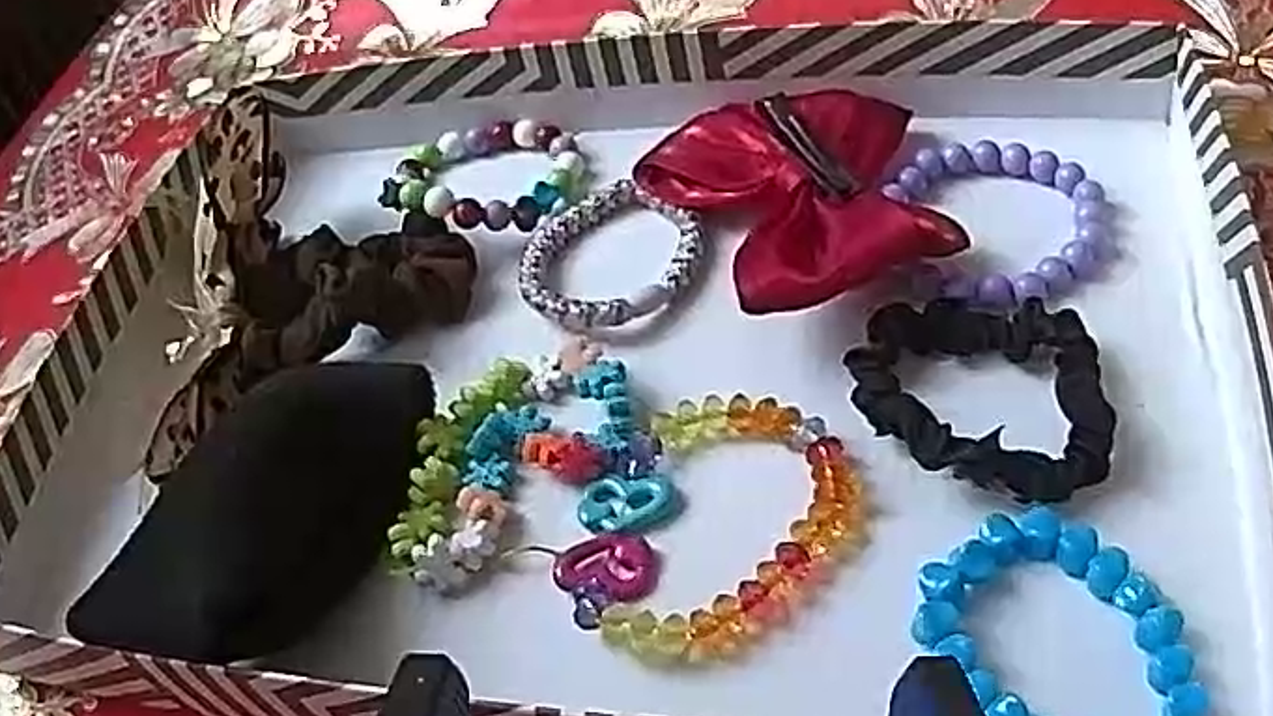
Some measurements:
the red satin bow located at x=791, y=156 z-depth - 32.0 cm
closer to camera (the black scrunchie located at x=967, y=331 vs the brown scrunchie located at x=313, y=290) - the black scrunchie
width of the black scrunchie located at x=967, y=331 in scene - 6.1 cm
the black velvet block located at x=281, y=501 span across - 5.0 cm
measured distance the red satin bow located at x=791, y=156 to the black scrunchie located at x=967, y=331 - 7.5 cm
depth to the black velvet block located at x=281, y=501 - 25.0 cm
